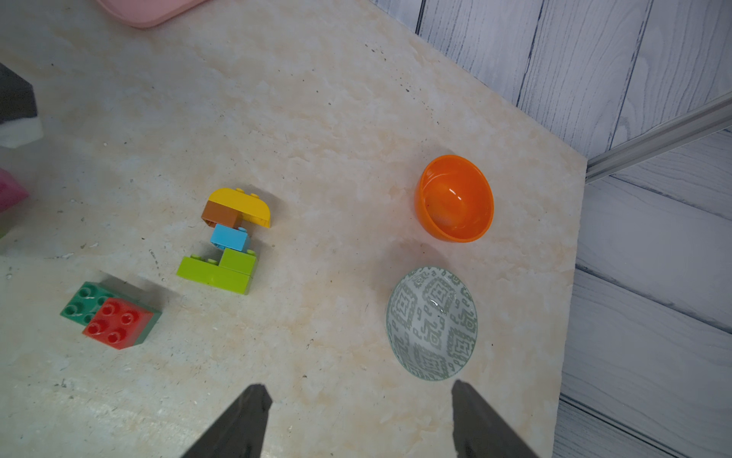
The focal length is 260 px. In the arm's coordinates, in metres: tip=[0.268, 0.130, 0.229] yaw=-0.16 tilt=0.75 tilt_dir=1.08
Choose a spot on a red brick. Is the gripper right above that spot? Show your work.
Red brick: pixel (119, 321)
Where the gripper would land: (309, 334)
Error right in the image ≈ -0.168 m
Error up in the image ≈ 0.016 m
Image right, in the arm's axes = (cos(yaw), sin(yaw)) = (cos(-0.16), sin(-0.16)) = (0.987, -0.159)
Image up, in the arm's axes = (-sin(yaw), cos(yaw)) = (0.159, 0.987)
Move = error right × image right + error up × image up = -0.168 × (0.987, -0.159) + 0.016 × (0.159, 0.987) = (-0.163, 0.043) m
Target = tip + move = (0.268, 0.130) + (-0.163, 0.043) = (0.105, 0.173) m
Length of the move = √((-0.163)² + 0.043²) = 0.169 m
Lined up (within 0.02 m)? 0.169 ≥ 0.02, so no
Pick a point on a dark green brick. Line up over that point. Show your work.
Dark green brick: pixel (77, 303)
Where the gripper would land: (309, 334)
Error right in the image ≈ -0.208 m
Error up in the image ≈ 0.030 m
Image right, in the arm's axes = (cos(yaw), sin(yaw)) = (cos(-0.16), sin(-0.16)) = (0.987, -0.159)
Image up, in the arm's axes = (-sin(yaw), cos(yaw)) = (0.159, 0.987)
Move = error right × image right + error up × image up = -0.208 × (0.987, -0.159) + 0.030 × (0.159, 0.987) = (-0.201, 0.063) m
Target = tip + move = (0.268, 0.130) + (-0.201, 0.063) = (0.067, 0.193) m
Length of the move = √((-0.201)² + 0.063²) = 0.211 m
Lined up before moving (within 0.02 m)? 0.211 ≥ 0.02, so no
